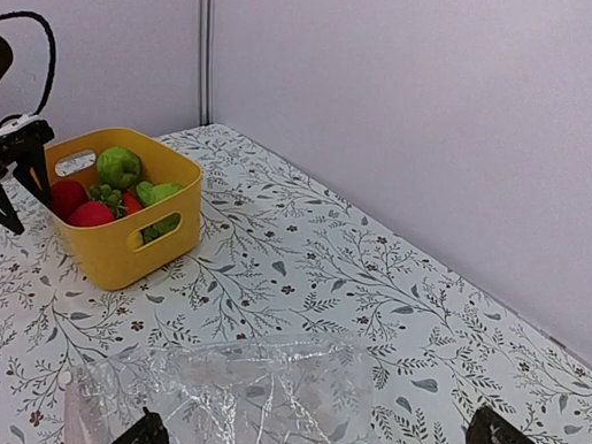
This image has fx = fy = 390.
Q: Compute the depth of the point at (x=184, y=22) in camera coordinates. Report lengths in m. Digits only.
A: 0.879
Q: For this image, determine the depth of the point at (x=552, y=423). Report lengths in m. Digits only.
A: 0.341
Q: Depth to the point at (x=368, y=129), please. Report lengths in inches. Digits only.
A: 25.2
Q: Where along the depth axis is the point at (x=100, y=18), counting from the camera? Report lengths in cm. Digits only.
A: 73.6
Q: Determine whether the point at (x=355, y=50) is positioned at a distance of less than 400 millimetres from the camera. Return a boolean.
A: False
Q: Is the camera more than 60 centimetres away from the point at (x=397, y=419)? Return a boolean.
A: False
